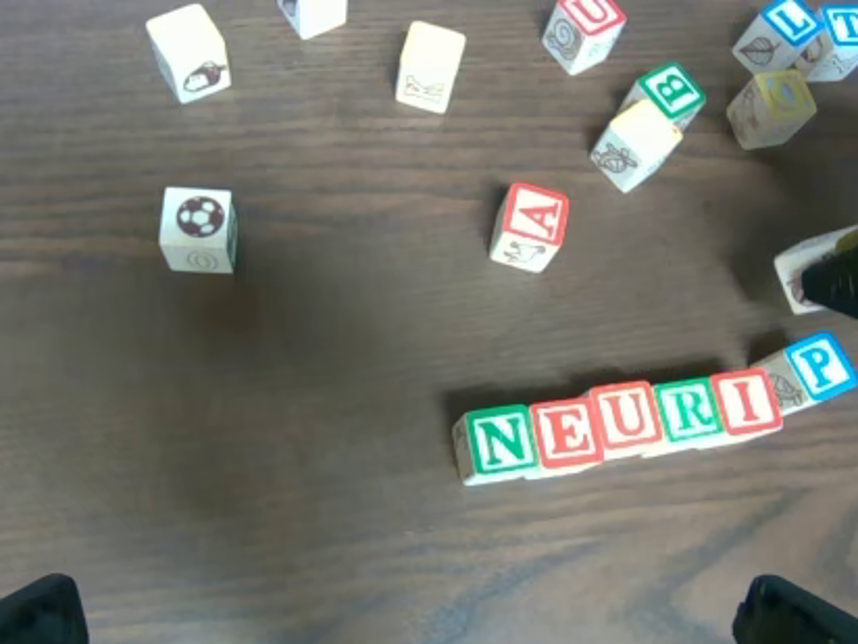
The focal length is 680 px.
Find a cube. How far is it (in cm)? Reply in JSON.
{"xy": [198, 221], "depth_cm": 30.8}
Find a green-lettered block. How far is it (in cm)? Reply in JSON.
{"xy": [494, 430], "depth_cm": 29.7}
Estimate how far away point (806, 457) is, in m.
0.345
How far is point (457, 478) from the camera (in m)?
0.320
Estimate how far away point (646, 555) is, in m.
0.320
